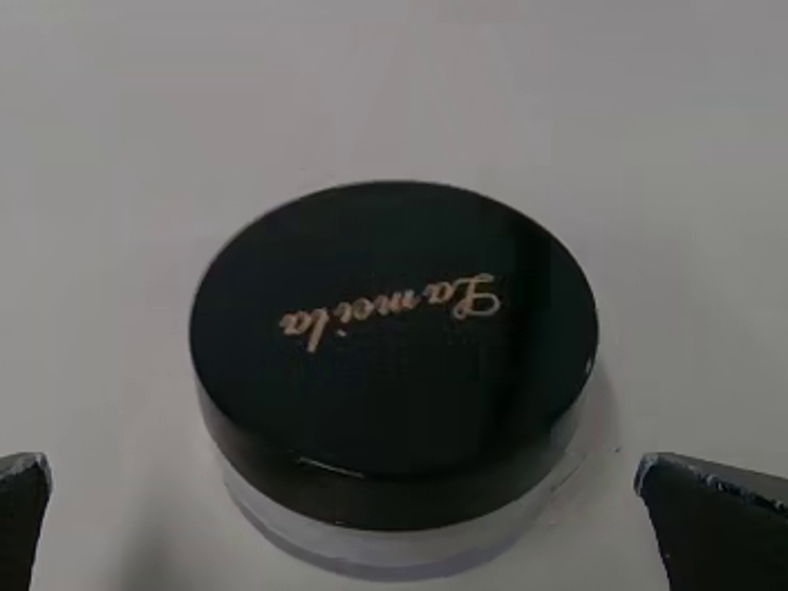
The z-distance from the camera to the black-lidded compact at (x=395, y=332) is 11.2 cm.
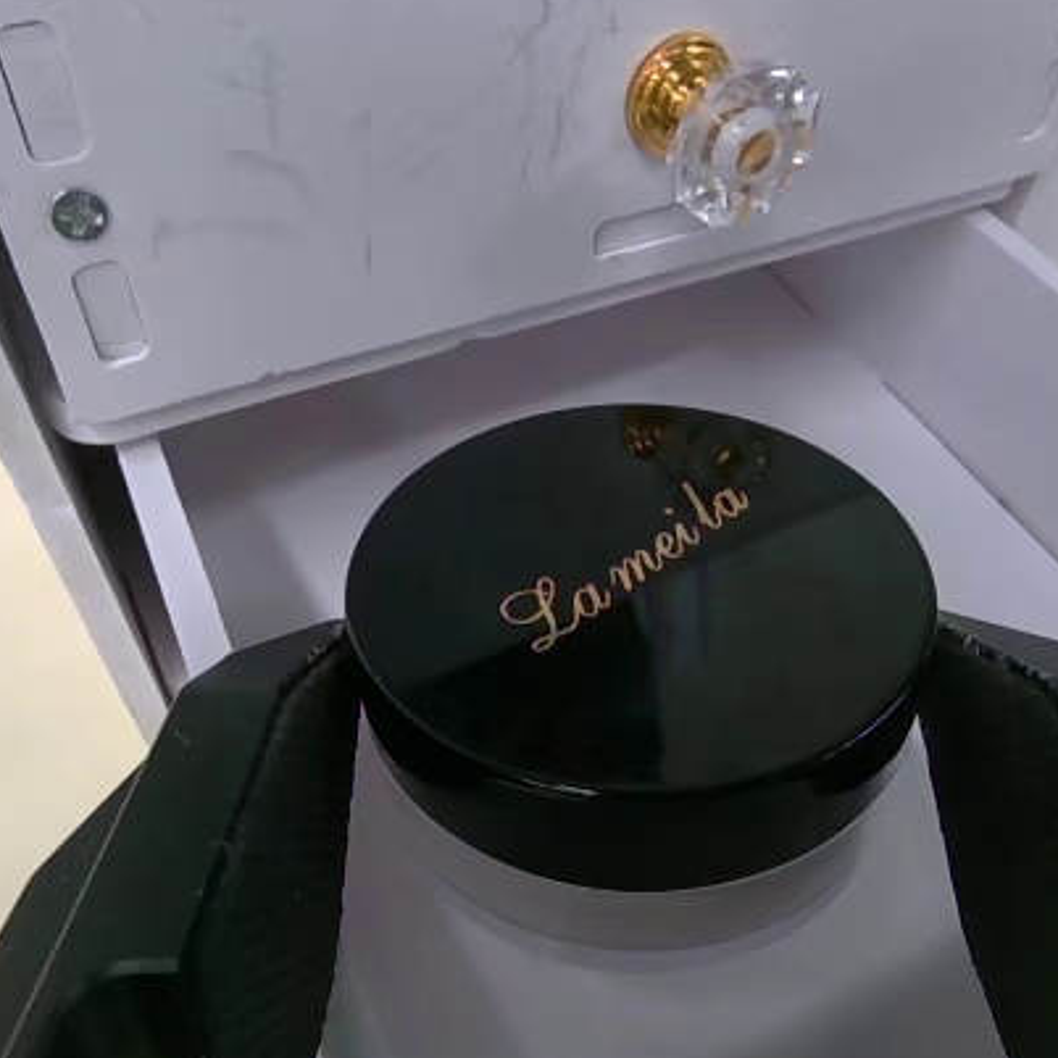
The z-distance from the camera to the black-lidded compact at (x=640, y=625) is 8.7 cm.
